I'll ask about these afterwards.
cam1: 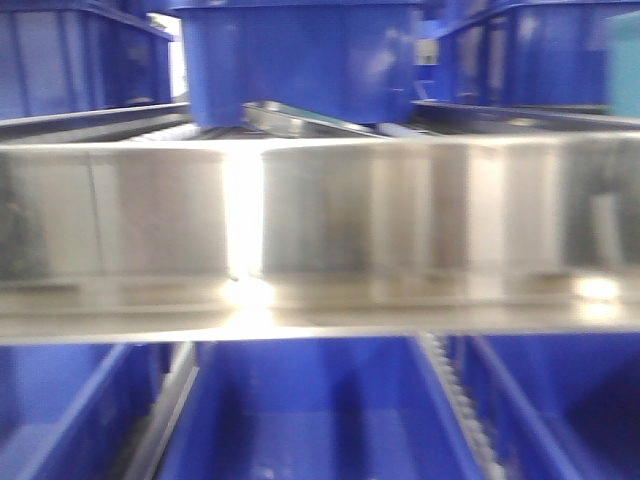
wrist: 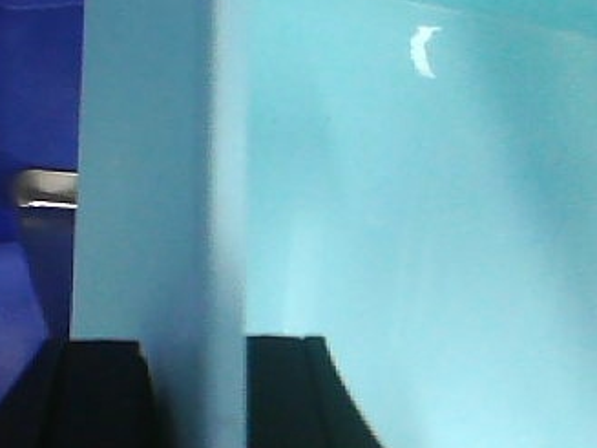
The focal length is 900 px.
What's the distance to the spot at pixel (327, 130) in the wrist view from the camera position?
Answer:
23.1 centimeters.
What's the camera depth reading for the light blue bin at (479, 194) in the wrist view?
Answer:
23.7 centimeters.
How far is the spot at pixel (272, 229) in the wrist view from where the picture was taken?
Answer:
22.8 centimeters.
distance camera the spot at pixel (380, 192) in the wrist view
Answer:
23.1 centimeters.
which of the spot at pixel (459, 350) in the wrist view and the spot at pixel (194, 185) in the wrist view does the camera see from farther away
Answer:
The spot at pixel (459, 350) in the wrist view.
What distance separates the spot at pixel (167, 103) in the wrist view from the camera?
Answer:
13.0 centimeters.
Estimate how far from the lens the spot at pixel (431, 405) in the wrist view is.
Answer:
23.0 centimeters.
